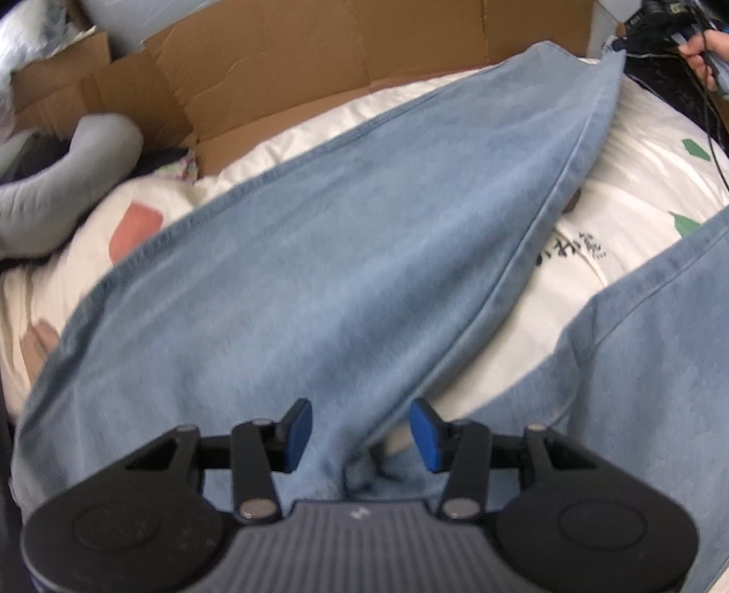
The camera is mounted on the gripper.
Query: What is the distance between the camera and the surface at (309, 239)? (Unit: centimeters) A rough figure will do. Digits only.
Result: 25
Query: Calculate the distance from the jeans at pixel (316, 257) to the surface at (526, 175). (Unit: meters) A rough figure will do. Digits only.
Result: 0.17
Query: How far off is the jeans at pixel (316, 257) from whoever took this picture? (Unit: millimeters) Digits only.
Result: 237
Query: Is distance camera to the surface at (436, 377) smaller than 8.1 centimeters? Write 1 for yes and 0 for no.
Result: 0
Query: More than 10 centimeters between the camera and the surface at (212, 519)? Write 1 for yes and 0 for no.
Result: 0
